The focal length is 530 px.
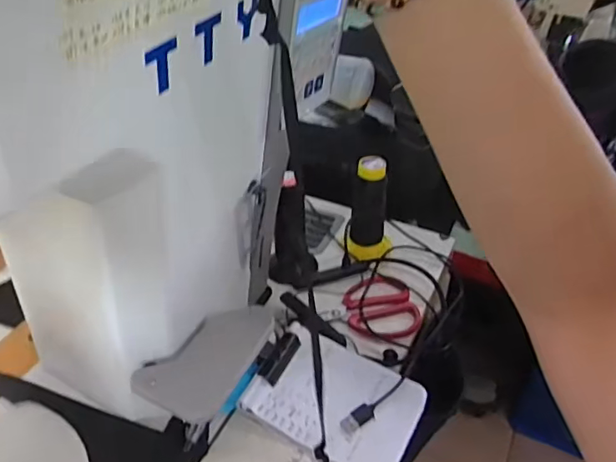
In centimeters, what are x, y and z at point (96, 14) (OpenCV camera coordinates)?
(-8.0, -8.2, 20.1)

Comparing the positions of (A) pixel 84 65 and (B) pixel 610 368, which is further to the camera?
(B) pixel 610 368

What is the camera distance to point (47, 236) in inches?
12.92

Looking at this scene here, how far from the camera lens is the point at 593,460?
257mm

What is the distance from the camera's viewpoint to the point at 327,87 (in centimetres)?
43.6

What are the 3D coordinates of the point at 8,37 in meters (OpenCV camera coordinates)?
(-0.097, -0.063, 0.172)

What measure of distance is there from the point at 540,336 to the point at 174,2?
0.811 ft

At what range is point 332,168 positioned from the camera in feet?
2.530

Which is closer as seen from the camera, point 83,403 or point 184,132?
point 184,132

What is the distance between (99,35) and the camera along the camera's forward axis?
0.207 metres

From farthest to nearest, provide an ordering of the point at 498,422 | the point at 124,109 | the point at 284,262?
1. the point at 498,422
2. the point at 284,262
3. the point at 124,109

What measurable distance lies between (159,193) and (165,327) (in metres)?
0.124

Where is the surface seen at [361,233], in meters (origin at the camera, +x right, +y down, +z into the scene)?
(0.067, 0.003, 0.662)

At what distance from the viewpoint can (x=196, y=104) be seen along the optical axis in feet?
0.965

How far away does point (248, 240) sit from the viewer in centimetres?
46.8

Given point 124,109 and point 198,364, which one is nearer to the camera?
point 124,109

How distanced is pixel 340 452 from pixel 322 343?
11.4 centimetres

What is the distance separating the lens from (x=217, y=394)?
39.4cm

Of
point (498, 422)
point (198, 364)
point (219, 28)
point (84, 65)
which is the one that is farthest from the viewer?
point (498, 422)

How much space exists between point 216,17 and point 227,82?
42 mm

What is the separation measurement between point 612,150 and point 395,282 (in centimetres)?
28.4

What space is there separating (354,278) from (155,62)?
0.424 m

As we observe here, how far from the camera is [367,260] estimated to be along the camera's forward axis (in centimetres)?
63.9
